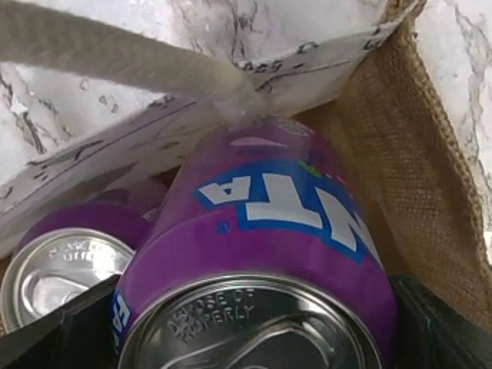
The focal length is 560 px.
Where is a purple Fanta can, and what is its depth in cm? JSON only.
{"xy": [255, 303], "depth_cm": 10.5}
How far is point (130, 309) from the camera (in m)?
0.110
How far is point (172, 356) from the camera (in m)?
0.110
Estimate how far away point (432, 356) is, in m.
0.099
